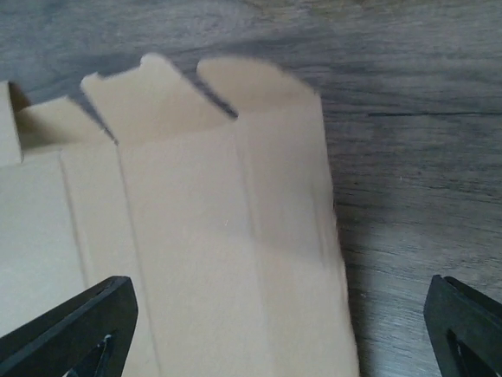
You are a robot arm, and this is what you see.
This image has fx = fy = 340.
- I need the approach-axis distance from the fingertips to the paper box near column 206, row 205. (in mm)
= 129
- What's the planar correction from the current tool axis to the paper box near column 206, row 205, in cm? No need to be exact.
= 5 left and 5 down
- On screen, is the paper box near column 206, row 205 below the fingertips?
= no
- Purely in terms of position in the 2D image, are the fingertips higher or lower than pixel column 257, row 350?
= higher
